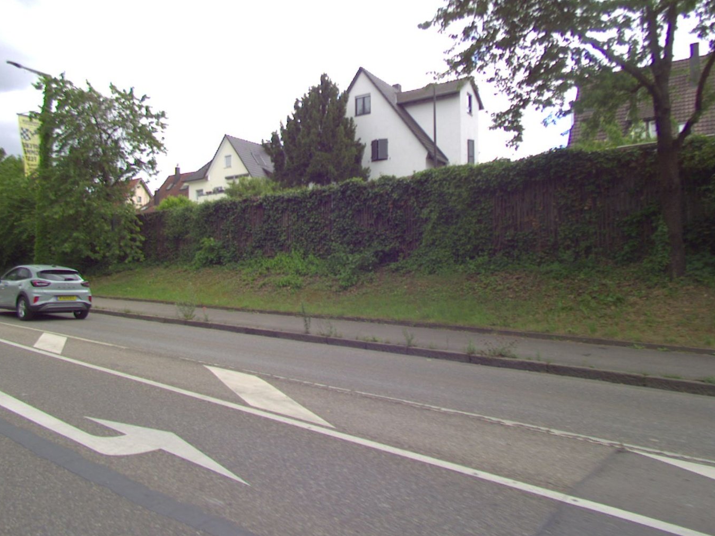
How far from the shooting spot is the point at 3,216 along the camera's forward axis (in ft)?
94.8

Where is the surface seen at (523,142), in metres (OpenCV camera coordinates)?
(3.56, -2.64, 11.60)

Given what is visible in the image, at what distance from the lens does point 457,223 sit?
16.2 meters

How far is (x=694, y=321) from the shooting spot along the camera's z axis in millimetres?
10658

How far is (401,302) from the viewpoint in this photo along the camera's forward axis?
48.2 ft

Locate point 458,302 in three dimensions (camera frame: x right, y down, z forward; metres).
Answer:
(2.62, 0.86, 14.07)

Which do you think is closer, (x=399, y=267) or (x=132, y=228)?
(x=399, y=267)

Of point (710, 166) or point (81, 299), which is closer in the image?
point (710, 166)

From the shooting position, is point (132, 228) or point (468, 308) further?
point (132, 228)

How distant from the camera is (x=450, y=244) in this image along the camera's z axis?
16.3 meters

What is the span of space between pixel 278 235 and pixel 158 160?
978 cm

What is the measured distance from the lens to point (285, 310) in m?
15.6

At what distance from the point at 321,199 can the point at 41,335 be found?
35.8 ft

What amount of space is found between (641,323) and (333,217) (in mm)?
10964

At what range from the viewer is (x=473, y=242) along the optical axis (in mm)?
15909

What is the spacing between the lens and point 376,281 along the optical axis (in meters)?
16.7

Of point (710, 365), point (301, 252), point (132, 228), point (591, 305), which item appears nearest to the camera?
point (710, 365)

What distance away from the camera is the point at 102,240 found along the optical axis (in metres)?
26.4

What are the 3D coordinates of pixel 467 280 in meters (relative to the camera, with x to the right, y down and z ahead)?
(3.05, 0.33, 15.08)

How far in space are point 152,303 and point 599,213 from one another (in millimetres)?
15071

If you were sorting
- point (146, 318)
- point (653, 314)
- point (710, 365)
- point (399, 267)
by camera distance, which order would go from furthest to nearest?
point (399, 267)
point (146, 318)
point (653, 314)
point (710, 365)

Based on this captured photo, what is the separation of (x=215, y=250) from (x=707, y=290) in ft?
57.3

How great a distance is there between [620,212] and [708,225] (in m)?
1.86
